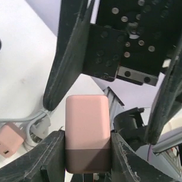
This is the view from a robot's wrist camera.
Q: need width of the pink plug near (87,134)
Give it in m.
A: Approx. 0.026 m
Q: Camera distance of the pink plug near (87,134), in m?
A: Approx. 0.132 m
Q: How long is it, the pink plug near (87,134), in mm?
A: Approx. 45 mm
